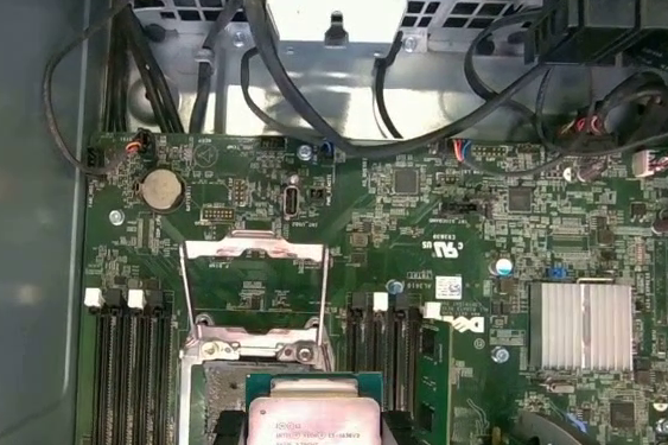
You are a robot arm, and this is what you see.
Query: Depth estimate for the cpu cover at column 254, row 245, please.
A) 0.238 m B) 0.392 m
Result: A
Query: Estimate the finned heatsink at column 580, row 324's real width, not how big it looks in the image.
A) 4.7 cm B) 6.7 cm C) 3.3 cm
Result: A
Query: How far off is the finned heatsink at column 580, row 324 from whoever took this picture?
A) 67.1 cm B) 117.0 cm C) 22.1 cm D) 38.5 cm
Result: C
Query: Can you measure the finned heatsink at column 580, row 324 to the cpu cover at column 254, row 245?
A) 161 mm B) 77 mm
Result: A
